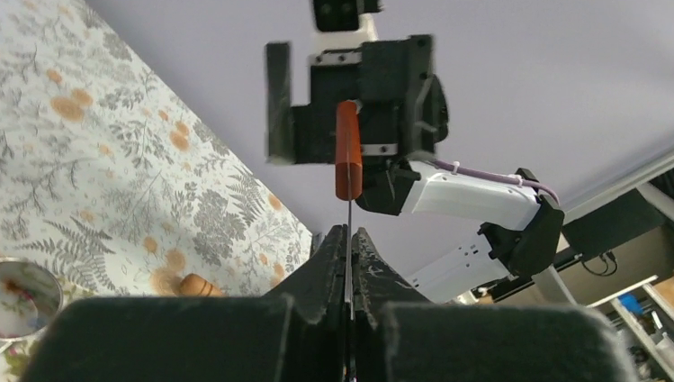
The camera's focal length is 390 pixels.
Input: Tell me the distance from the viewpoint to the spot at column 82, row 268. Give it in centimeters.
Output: 41.5
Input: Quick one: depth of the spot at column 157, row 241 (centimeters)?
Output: 51.6
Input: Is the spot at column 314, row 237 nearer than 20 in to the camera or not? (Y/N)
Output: N.
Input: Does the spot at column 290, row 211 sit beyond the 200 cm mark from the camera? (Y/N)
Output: N.
